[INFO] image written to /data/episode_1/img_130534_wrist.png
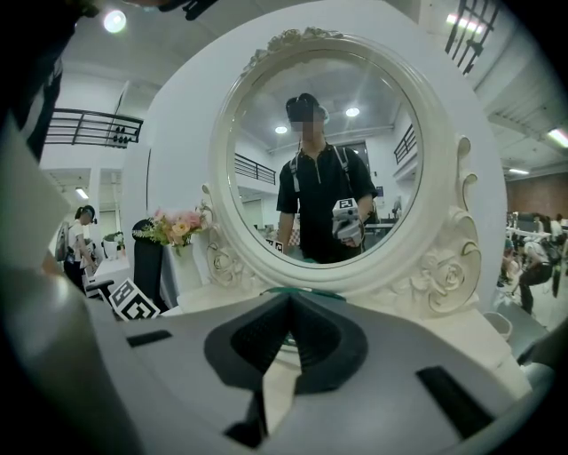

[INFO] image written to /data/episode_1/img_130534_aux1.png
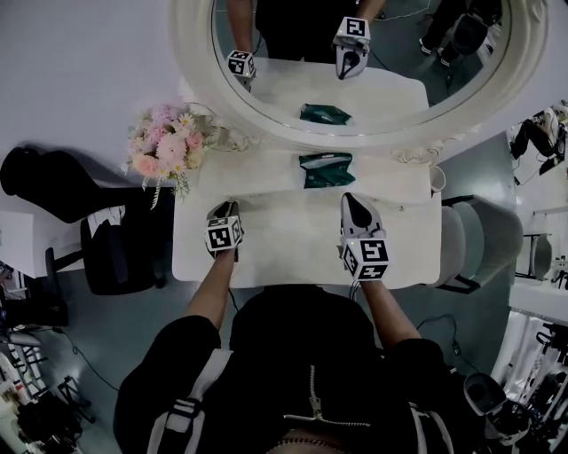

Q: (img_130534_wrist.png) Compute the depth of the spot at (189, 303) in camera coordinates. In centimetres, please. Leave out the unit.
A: 29.4
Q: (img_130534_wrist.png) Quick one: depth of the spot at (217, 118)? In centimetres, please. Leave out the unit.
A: 31.6
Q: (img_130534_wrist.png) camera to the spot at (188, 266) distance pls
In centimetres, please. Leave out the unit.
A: 37.8
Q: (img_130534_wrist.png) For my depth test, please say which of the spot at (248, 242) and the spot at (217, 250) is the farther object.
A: spot at (217, 250)
